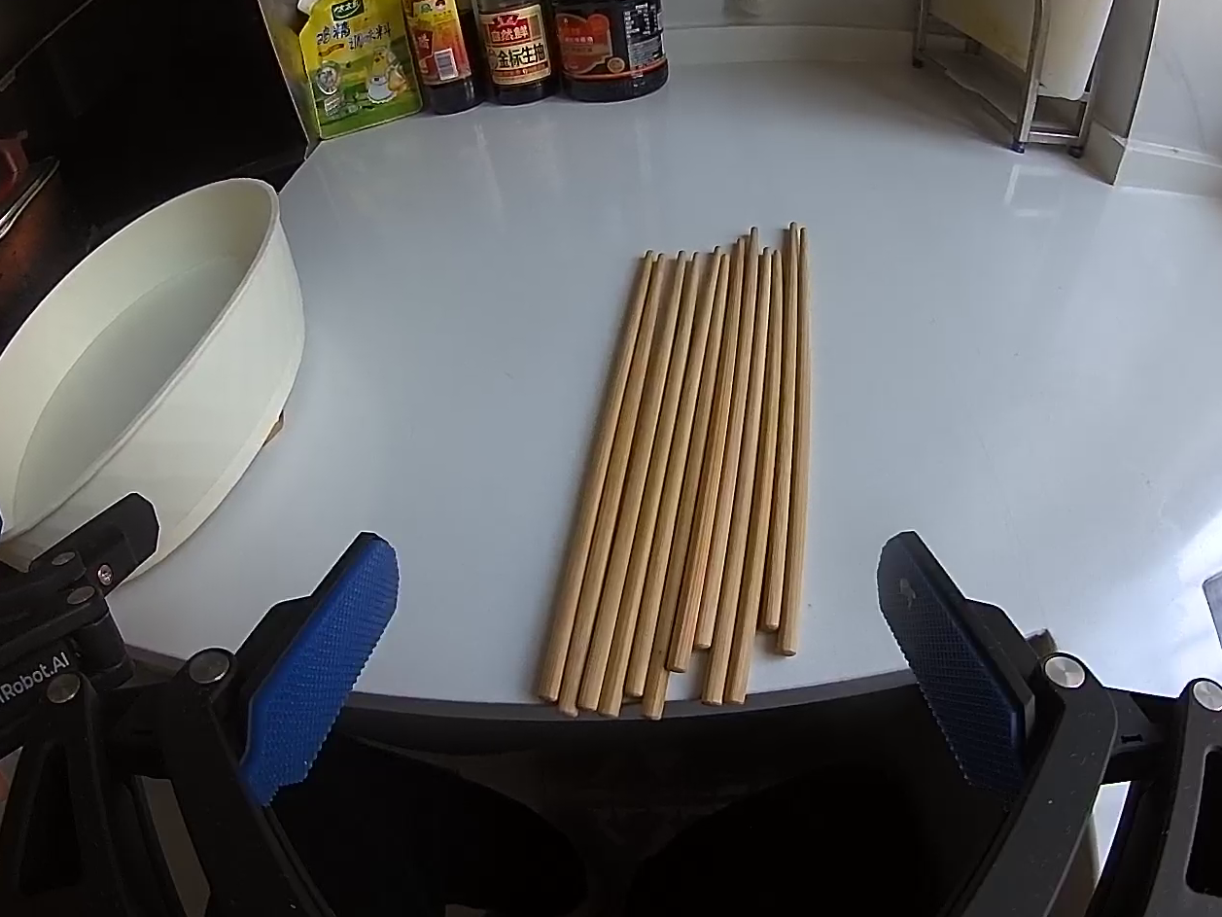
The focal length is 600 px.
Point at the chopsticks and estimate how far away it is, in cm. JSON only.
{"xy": [694, 465], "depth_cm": 23.3}
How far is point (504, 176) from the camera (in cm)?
42.2
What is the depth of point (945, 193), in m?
0.36
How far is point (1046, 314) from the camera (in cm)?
27.7
